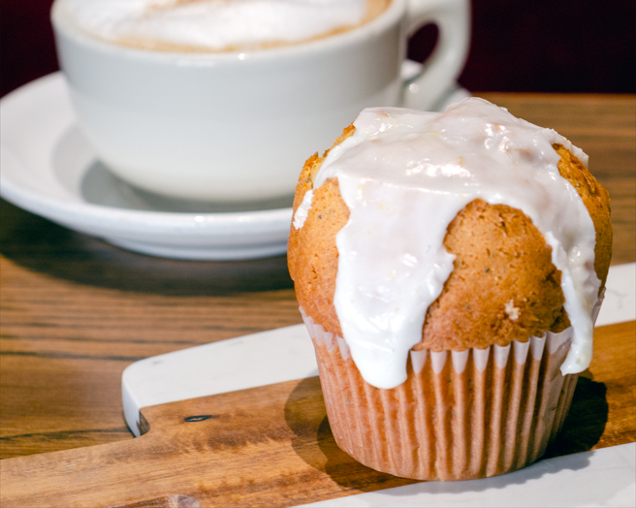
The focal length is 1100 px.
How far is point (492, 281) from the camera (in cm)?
24.7
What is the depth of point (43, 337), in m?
0.35
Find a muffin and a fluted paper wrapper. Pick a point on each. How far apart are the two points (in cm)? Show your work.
Muffin: pixel (448, 287), depth ≈ 24.8 cm
Fluted paper wrapper: pixel (450, 408), depth ≈ 26.6 cm
Difference across the image ≈ 3.0 cm
Depth difference = 26.6 - 24.8 = 1.8 cm
Straight-line distance = sqrt(difference across the image^2 + depth difference^2) = sqrt(3.0^2 + 1.8^2) = 3.5 cm
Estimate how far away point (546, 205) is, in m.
0.25
